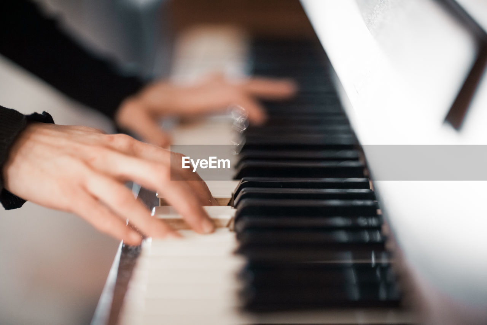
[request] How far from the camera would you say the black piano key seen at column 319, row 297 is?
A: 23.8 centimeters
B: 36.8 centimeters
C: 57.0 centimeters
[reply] A
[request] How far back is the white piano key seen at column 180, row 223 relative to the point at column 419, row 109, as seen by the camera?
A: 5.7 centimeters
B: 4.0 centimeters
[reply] B
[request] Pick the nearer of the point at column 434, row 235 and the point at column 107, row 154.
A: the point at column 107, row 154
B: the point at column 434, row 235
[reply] B
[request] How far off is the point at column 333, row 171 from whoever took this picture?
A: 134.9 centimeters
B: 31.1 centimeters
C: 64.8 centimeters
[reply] B
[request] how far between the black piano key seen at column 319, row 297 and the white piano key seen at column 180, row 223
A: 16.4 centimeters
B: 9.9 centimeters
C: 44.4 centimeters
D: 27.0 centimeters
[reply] B
